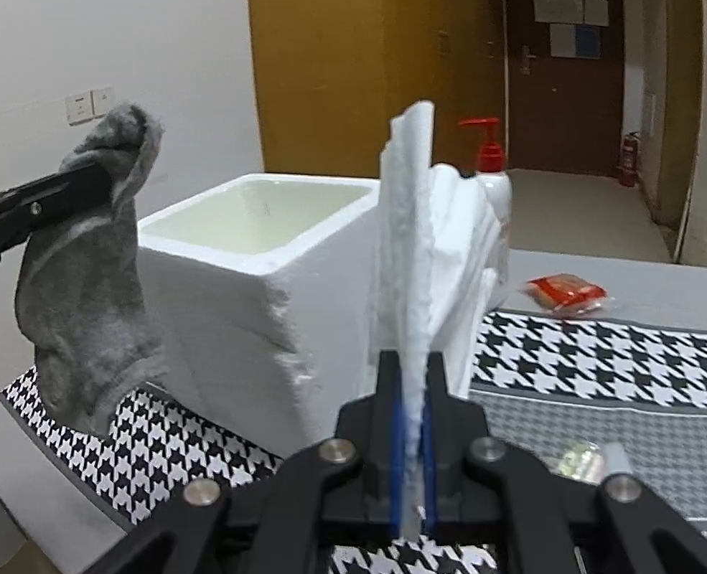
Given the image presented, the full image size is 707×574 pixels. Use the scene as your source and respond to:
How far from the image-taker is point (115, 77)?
42.45 inches

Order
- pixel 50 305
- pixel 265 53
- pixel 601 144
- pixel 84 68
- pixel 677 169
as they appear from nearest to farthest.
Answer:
pixel 50 305
pixel 84 68
pixel 265 53
pixel 677 169
pixel 601 144

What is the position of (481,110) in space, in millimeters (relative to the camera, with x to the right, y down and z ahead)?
(850, -1191, 2704)

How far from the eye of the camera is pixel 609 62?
9.378ft

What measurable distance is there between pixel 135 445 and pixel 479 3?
299.3cm

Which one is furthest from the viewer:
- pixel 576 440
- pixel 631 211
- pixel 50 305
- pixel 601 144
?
pixel 601 144

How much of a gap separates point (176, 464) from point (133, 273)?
183 millimetres

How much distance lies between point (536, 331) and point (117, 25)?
1.375m

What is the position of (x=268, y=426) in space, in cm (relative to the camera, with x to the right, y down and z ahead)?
(-6.1, 9.8, 29.4)

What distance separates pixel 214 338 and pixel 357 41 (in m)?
1.404

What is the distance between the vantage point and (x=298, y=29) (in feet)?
4.712

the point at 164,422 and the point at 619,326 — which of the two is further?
the point at 619,326

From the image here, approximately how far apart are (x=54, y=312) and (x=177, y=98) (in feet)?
4.572

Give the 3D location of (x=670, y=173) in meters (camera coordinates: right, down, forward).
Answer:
(1.963, -0.685, 2.159)

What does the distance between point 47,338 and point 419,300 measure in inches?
6.68

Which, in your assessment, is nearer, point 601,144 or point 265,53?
point 265,53

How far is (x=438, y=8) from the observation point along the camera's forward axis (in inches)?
67.71

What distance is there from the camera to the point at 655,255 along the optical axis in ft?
6.627

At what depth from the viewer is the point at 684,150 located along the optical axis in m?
2.023

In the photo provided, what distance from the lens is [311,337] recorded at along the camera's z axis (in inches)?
10.29

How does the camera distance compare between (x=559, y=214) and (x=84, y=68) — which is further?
(x=559, y=214)

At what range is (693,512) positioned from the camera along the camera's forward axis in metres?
0.198

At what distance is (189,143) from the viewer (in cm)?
141.5
